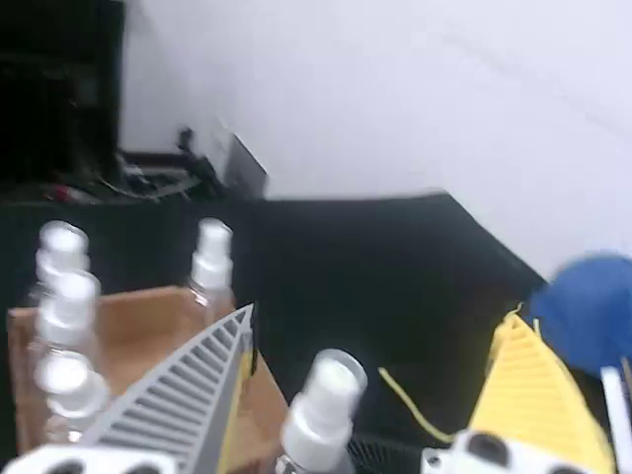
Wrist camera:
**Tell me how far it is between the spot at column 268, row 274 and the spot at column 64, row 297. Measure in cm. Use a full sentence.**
The spot at column 268, row 274 and the spot at column 64, row 297 are 28.5 centimeters apart.

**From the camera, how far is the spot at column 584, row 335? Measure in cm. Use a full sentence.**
The spot at column 584, row 335 has a depth from the camera of 52.5 centimeters.

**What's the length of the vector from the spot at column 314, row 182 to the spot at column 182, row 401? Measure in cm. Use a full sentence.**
The direct distance between the spot at column 314, row 182 and the spot at column 182, row 401 works out to 110.2 centimeters.

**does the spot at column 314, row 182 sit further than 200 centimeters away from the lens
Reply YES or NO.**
NO

